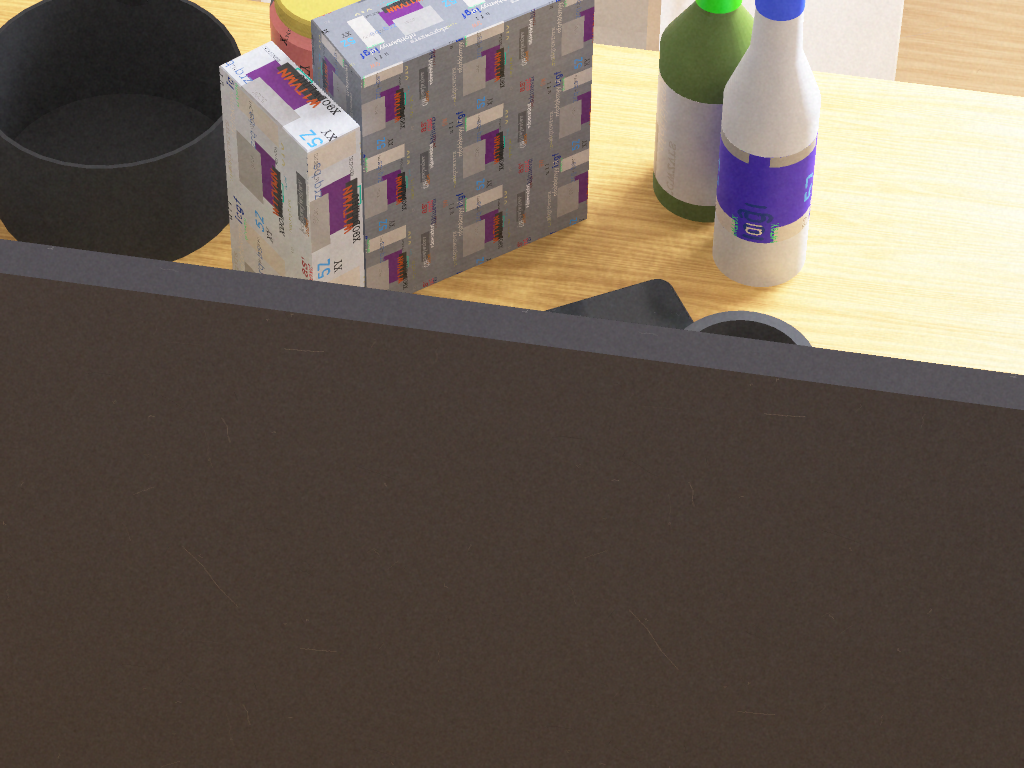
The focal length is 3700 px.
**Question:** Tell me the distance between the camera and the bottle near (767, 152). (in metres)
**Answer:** approx. 2.27 m

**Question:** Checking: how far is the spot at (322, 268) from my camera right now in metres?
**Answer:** approx. 2.26 m

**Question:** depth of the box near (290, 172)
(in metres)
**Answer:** approx. 2.21 m

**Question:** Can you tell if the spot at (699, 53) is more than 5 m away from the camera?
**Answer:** no

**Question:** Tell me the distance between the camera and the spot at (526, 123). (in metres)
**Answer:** approx. 2.30 m

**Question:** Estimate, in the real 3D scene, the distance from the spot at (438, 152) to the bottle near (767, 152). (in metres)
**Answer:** approx. 0.20 m

